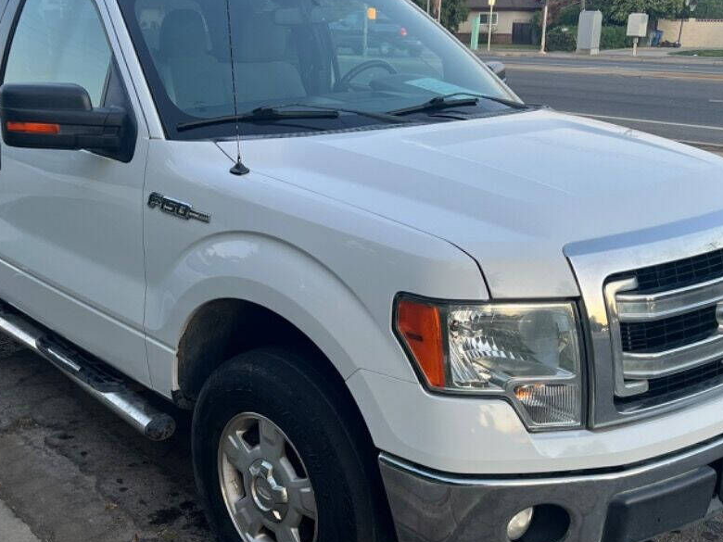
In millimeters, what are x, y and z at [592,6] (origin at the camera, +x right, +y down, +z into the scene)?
(18085, -20754, 75061)

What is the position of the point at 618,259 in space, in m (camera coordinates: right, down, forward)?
(0.64, -0.03, 2.40)

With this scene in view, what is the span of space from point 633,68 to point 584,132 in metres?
32.7

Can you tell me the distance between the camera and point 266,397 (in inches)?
107

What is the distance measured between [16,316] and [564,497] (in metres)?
3.00

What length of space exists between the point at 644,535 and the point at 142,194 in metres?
1.88

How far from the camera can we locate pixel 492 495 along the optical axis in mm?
2348

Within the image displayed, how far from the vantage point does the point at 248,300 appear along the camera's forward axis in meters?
2.78

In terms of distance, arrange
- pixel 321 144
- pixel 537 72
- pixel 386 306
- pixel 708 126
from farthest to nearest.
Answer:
pixel 537 72
pixel 708 126
pixel 321 144
pixel 386 306

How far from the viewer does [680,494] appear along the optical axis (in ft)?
8.16

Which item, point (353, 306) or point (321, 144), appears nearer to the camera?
point (353, 306)

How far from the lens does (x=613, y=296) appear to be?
238 centimetres

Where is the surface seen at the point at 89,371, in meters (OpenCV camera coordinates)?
(-1.09, 0.40, 3.75)

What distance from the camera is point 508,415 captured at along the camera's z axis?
234 centimetres

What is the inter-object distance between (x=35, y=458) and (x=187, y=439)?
26.0 inches

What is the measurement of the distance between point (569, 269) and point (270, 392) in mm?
925

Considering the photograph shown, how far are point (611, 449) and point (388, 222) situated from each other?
2.63ft

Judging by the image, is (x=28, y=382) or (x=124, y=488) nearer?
(x=124, y=488)

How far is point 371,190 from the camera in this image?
264 centimetres

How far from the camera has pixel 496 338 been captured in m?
2.34

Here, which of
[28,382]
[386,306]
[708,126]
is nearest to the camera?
[386,306]

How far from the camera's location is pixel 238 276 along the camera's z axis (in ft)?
9.12

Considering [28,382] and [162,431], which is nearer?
[162,431]
